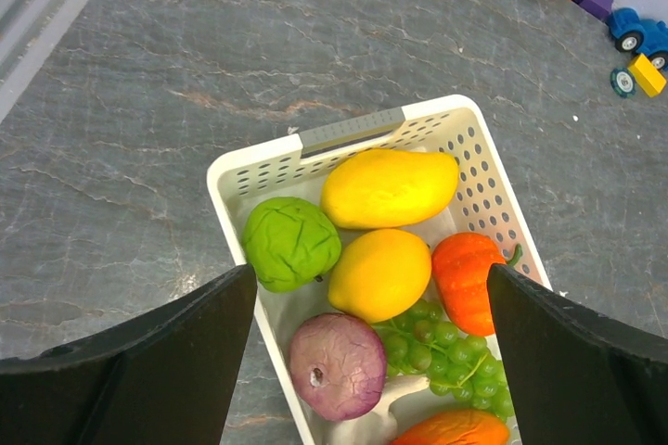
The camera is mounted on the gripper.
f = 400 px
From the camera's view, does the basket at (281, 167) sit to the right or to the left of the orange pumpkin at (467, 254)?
left
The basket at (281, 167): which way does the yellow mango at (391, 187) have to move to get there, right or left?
left
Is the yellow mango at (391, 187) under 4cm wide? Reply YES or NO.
NO
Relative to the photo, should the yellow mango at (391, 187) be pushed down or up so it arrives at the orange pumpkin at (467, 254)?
down
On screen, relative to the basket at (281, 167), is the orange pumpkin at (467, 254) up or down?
down
